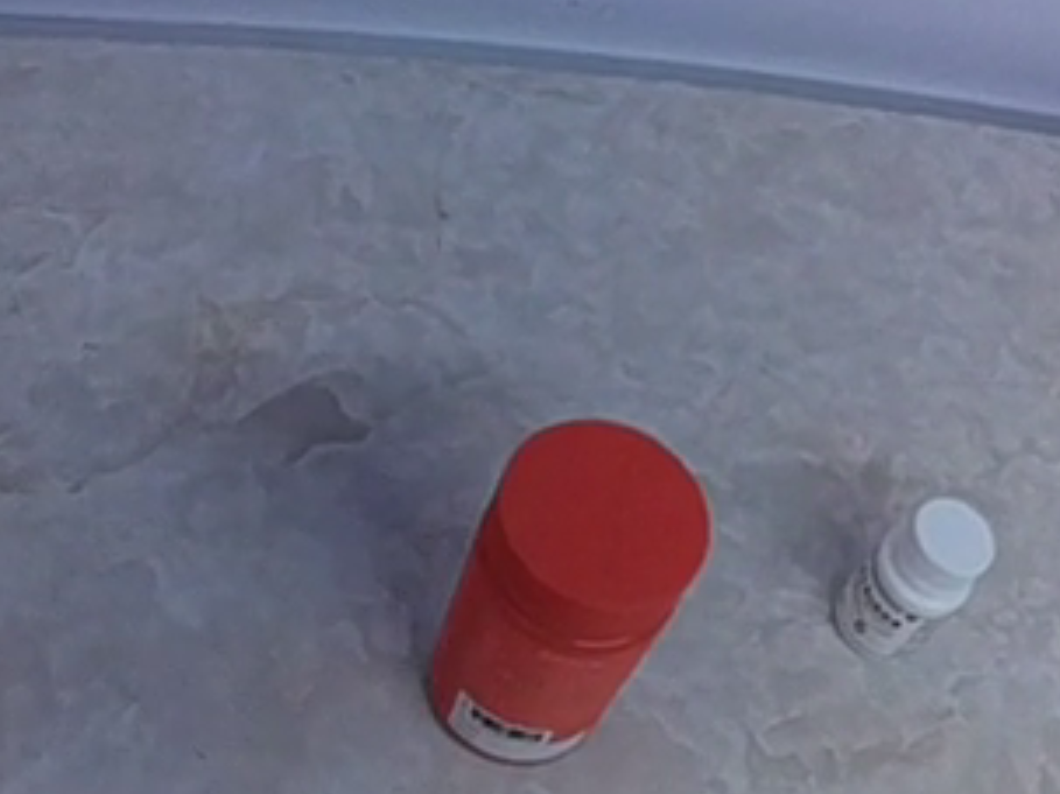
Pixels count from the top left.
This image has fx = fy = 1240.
Looking through the camera, which side of the red bottle located at (571,634) does the small bottle located at (914,571) sit on, right or left?
=> Right
Horizontally in the camera view, the space between the red bottle located at (571,634) and the small bottle located at (914,571) lies on which side of the red bottle located at (571,634), left or right?
=> Right
